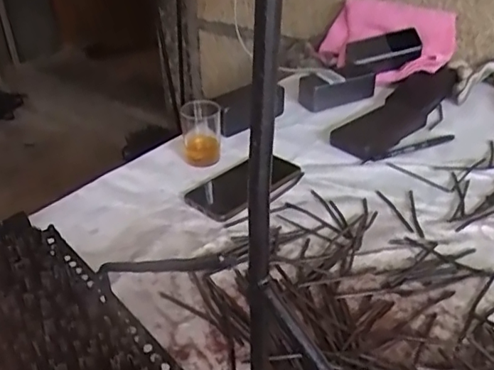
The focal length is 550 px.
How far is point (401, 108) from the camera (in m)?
0.895
